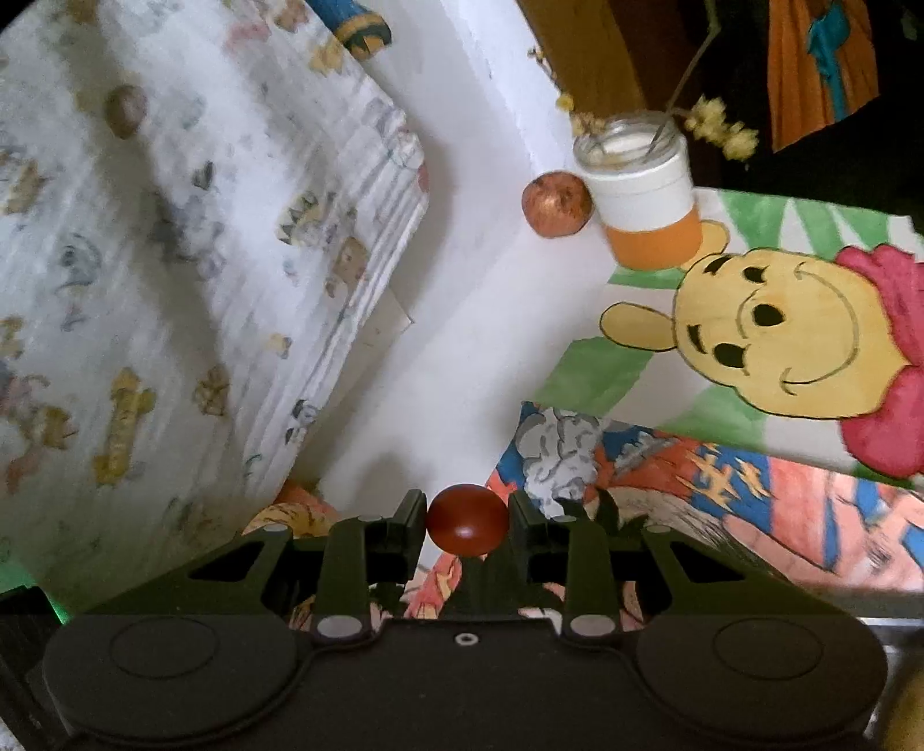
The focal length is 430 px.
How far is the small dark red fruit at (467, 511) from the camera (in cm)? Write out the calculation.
True size: about 2.6 cm
Edge pixels: (467, 483), (467, 557)
Apparent size = 557 - 483 = 74 px
Distance = focal length * true size / apparent size = 430 * 2.6 / 74 = 15.1 cm
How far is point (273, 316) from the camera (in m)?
0.26
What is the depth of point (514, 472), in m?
0.26
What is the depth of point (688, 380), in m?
0.24
